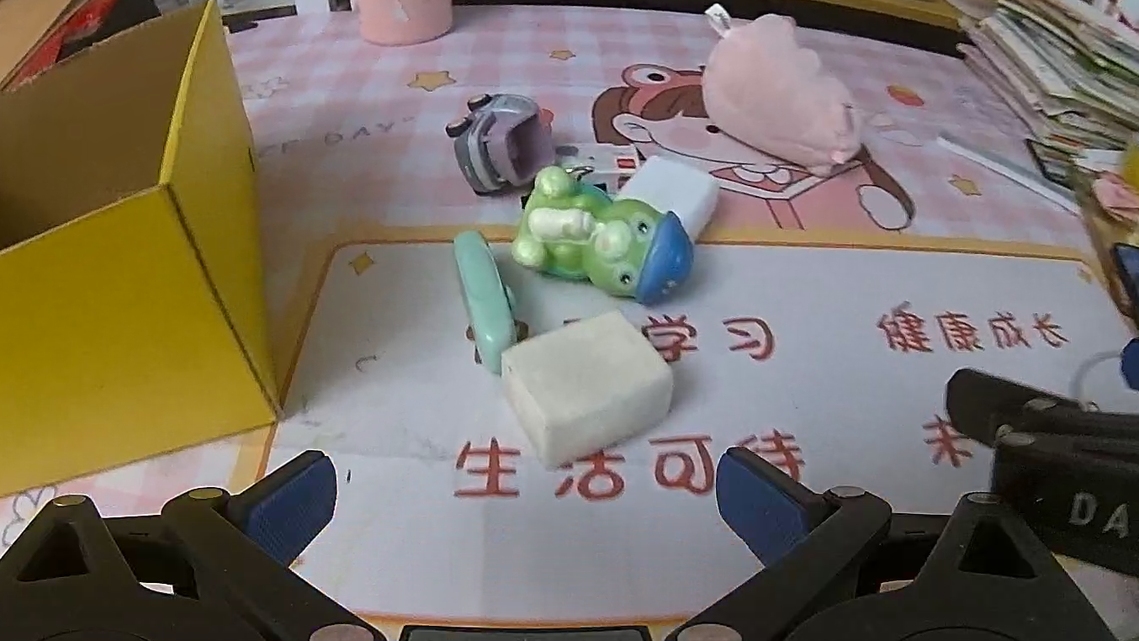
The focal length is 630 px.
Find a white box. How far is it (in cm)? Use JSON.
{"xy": [675, 192], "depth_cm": 30.8}
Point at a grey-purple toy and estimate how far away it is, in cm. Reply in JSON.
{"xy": [502, 141], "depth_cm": 31.1}
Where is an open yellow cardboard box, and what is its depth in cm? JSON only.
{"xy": [56, 305], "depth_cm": 16.2}
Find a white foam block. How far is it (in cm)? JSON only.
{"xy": [586, 389], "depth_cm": 22.1}
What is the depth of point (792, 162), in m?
0.369
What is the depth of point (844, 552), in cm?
7.5
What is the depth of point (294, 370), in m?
0.263
